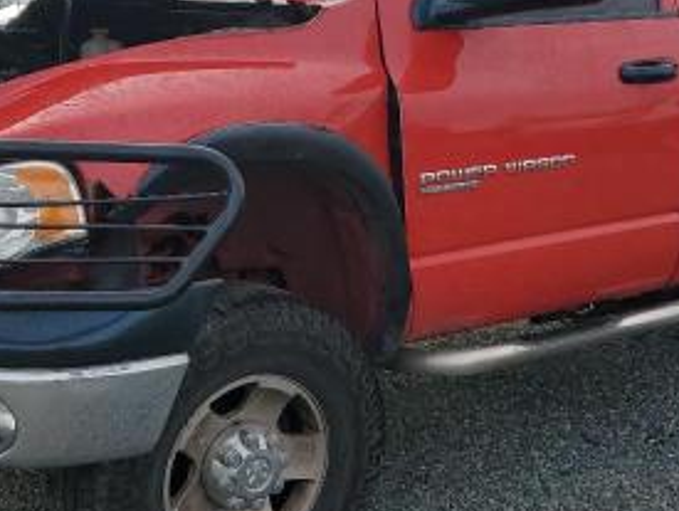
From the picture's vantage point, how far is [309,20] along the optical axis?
285 centimetres

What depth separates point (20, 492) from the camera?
11.1 feet

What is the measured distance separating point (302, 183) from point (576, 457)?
4.64 feet

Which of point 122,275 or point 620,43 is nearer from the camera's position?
point 122,275

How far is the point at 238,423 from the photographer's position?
2680 millimetres

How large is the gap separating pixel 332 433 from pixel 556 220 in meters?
0.94

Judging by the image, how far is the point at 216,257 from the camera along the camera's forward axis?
298 centimetres

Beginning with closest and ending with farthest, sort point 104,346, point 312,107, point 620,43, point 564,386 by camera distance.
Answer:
1. point 104,346
2. point 312,107
3. point 620,43
4. point 564,386

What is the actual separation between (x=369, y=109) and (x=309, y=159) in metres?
0.24

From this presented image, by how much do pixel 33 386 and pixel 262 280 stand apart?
3.24 ft

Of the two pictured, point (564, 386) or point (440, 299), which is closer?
point (440, 299)

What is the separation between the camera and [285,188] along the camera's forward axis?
2967 millimetres

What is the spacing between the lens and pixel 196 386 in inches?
98.7

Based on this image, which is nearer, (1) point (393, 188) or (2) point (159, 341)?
(2) point (159, 341)

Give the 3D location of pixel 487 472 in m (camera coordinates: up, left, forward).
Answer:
(-0.67, -0.46, 3.59)

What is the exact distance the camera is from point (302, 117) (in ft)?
8.89

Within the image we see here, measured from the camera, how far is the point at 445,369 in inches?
122

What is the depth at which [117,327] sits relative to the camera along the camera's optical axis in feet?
7.52

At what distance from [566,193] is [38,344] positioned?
1614mm

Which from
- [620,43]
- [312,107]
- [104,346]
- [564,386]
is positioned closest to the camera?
[104,346]

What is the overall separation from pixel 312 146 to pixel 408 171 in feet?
1.07

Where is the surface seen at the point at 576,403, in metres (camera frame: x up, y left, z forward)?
(-0.53, -0.85, 4.18)

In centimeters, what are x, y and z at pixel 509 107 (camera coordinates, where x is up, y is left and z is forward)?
(39, -45, 307)
